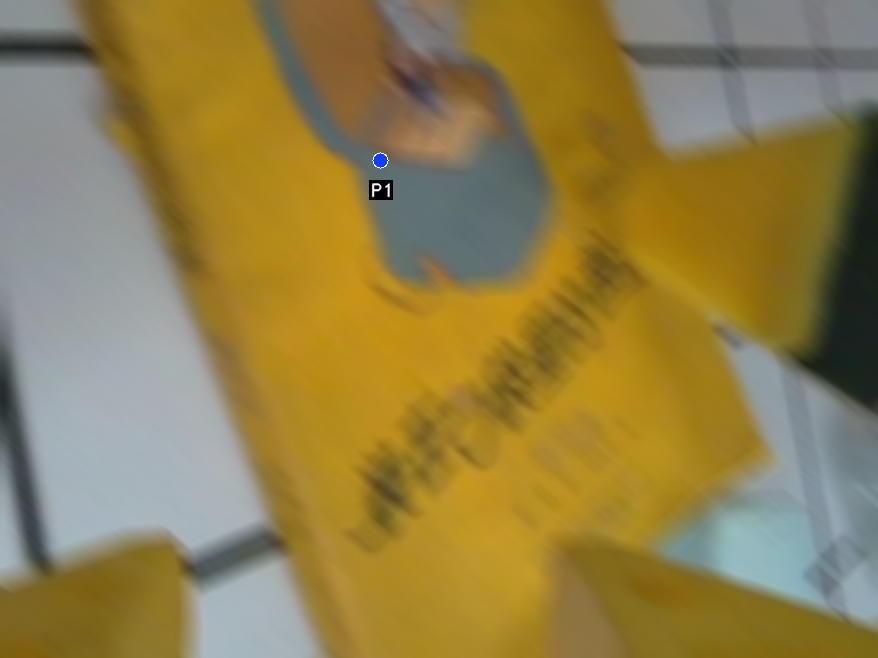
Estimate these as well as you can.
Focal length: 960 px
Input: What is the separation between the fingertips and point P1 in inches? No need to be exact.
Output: ~5 inches
